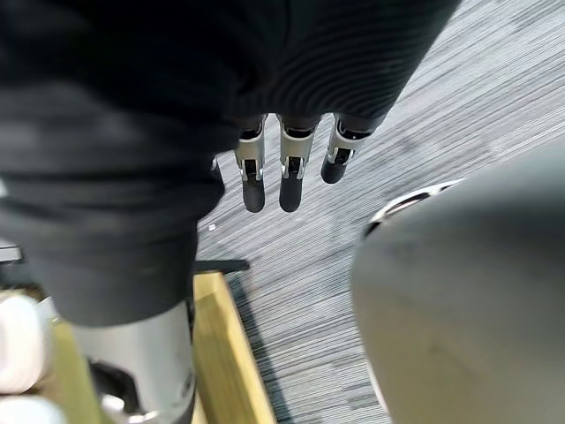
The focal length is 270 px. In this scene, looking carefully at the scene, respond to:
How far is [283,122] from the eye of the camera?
110 mm

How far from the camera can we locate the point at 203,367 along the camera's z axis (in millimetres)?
577

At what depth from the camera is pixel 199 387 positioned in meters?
0.58

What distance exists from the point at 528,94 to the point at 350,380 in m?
0.63

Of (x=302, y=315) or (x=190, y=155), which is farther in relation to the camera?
(x=302, y=315)

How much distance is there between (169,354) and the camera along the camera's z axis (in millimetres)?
63

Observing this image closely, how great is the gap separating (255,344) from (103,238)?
67.0 centimetres

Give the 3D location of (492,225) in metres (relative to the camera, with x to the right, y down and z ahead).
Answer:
(0.109, 0.002, 0.133)

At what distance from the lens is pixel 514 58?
476 mm

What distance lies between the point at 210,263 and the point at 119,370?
1.648 ft

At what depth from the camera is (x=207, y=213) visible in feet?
0.20

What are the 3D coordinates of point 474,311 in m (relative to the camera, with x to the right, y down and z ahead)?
(0.095, 0.043, 0.127)

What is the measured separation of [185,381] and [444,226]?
0.15 metres

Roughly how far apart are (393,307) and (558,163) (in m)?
0.12

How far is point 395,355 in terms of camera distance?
0.504ft

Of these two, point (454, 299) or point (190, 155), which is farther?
point (454, 299)

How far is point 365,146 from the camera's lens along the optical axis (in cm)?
57.4

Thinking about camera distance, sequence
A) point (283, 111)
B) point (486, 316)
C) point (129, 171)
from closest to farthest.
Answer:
point (129, 171) < point (283, 111) < point (486, 316)

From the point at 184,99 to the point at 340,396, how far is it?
25.94 inches

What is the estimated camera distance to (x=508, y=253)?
12.4cm

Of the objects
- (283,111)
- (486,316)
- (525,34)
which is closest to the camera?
(283,111)

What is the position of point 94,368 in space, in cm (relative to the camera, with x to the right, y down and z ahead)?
(-3.9, 3.2, 5.7)

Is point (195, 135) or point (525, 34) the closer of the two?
point (195, 135)
